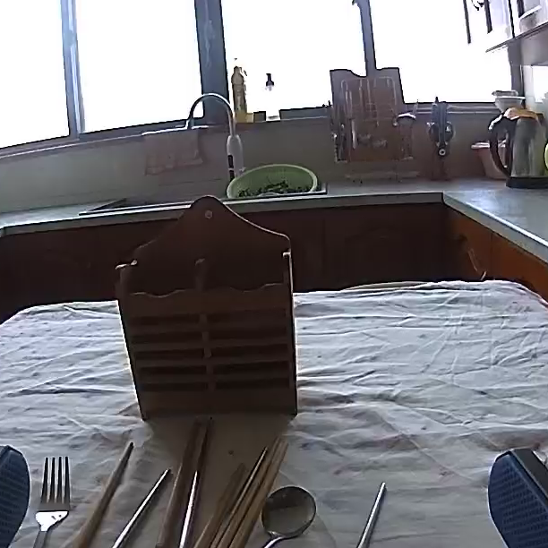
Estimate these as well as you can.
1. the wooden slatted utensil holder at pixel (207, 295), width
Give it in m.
0.142 m.
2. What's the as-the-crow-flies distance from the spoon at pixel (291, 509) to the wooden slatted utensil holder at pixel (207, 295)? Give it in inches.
7.5 in.
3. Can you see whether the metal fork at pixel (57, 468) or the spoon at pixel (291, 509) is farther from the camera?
The metal fork.
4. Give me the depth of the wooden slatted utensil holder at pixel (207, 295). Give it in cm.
44.0 cm.
